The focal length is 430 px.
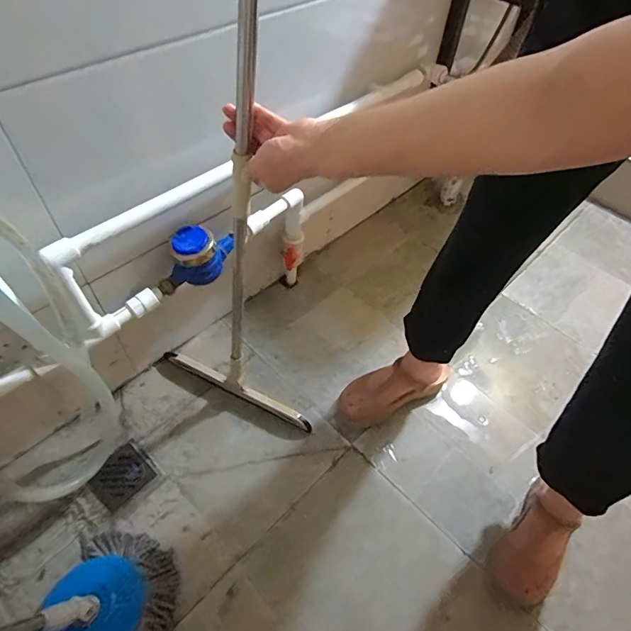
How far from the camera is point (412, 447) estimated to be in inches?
34.20

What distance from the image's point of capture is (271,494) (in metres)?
0.802

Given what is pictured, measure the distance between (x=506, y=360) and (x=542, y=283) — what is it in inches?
10.94

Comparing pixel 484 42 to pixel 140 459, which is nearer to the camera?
pixel 140 459

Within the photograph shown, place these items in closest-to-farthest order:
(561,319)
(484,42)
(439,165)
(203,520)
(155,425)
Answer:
1. (439,165)
2. (203,520)
3. (155,425)
4. (561,319)
5. (484,42)

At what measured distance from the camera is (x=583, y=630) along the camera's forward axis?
691 mm

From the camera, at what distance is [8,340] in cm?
64.0

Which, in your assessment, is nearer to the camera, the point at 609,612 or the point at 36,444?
the point at 609,612

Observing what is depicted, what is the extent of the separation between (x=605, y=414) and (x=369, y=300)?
0.608 metres

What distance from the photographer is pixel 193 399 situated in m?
0.898

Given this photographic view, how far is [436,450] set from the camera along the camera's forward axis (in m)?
0.869

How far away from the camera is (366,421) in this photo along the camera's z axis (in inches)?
34.70

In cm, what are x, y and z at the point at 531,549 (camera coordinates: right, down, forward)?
(36.3, 39.4, 71.9)

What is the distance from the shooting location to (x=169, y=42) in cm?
56.0

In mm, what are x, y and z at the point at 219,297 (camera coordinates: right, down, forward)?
(-217, -41, 965)

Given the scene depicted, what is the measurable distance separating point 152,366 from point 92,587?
1.334 feet

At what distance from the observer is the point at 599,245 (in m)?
1.255

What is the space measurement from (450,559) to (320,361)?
45.5 centimetres

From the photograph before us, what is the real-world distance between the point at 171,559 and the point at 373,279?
29.89 inches

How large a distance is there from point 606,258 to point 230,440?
3.793ft

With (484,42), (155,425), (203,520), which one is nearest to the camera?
(203,520)

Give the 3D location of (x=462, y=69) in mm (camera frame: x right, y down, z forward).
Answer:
(425, -709, 1234)

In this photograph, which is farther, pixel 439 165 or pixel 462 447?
pixel 462 447
